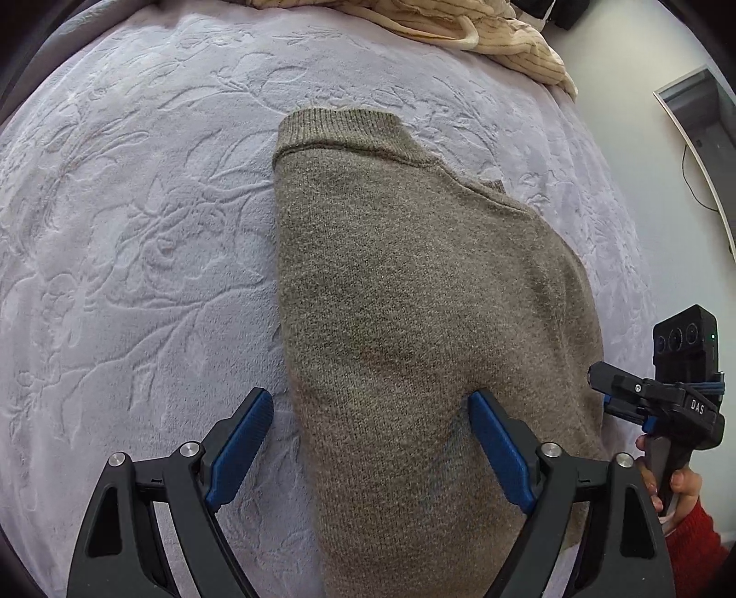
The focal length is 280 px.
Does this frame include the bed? yes
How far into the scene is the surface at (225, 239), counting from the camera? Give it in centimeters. 11.6 cm
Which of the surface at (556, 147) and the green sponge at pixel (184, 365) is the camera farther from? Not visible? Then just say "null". null
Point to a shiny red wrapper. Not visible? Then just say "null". null
